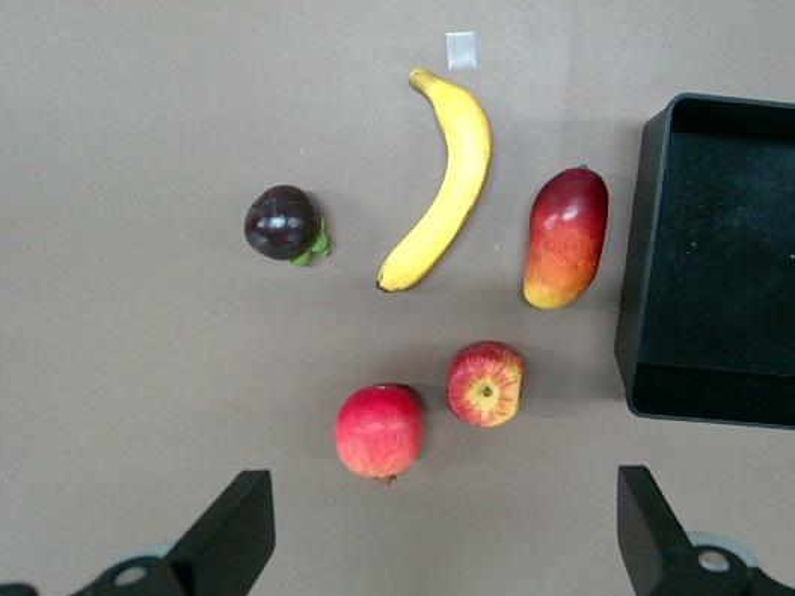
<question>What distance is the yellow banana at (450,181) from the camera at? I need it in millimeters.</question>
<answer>I'd say 478 millimeters.</answer>
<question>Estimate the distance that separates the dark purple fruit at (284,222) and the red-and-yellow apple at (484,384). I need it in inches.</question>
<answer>roughly 8.2 inches</answer>
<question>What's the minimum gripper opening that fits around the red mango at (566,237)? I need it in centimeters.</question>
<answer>Around 6.2 centimeters across.</answer>
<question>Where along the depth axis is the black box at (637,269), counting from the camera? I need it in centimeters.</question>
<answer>Looks like 45.9 centimeters.</answer>
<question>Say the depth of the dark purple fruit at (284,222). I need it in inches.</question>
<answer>It's about 18.4 inches away.</answer>
